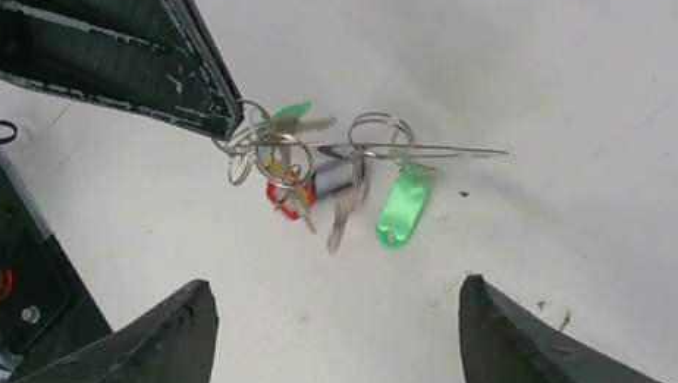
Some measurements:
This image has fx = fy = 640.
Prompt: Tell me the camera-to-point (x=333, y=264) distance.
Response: 0.408 meters

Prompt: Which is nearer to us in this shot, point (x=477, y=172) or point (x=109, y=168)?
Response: Point (x=477, y=172)

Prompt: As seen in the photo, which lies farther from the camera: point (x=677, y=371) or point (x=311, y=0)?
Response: Point (x=311, y=0)

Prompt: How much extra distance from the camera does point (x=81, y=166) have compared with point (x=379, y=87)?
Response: 0.088 meters

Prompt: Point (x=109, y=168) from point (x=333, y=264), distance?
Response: 0.215 meters

